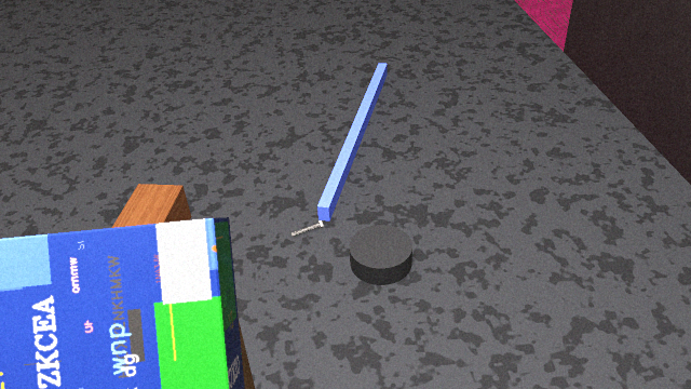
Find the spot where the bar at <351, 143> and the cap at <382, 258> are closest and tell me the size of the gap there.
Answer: 3.6 cm
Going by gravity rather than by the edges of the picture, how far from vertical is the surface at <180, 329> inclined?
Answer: 40 degrees
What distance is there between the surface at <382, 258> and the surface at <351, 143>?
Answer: 14.0 cm
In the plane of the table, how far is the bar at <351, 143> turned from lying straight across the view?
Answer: 76 degrees
